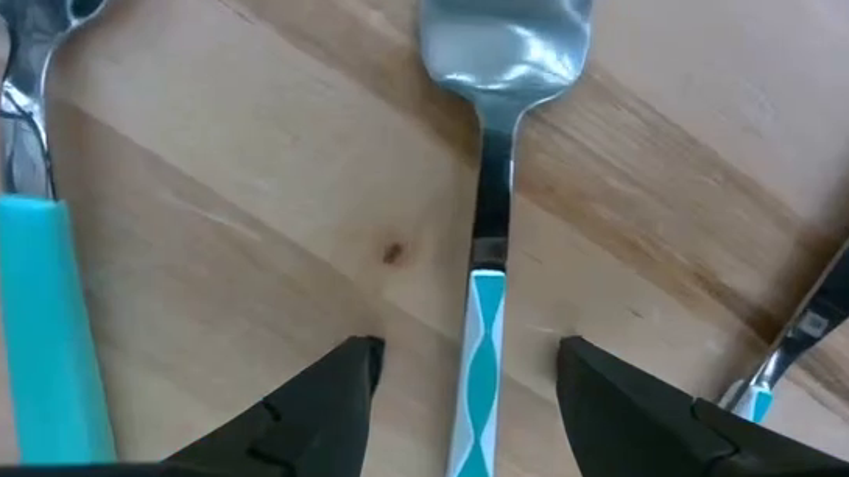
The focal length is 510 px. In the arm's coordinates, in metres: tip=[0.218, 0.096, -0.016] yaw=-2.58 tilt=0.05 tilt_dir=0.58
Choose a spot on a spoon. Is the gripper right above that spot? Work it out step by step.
Spoon: at (502, 44)
Going straight down, the gripper lands at: (479, 363)
Offset right in the image ≈ 0.002 m
Offset up in the image ≈ 0.063 m
Image right, in the arm's axes = (cos(yaw), sin(yaw)) = (cos(-2.58), sin(-2.58)) = (-0.846, -0.533)
Image up, in the arm's axes = (-sin(yaw), cos(yaw)) = (0.533, -0.846)
Move = offset right × image right + offset up × image up = 0.002 × (-0.846, -0.533) + 0.063 × (0.533, -0.846) = (0.032, -0.054) m
New position = tip + move = (0.218, 0.096) + (0.032, -0.054) = (0.250, 0.042) m
Distance to move = √(0.032² + (-0.054)²) = 0.063 m
Lined up (within 0.02 m)? 0.063 ≥ 0.02, so no
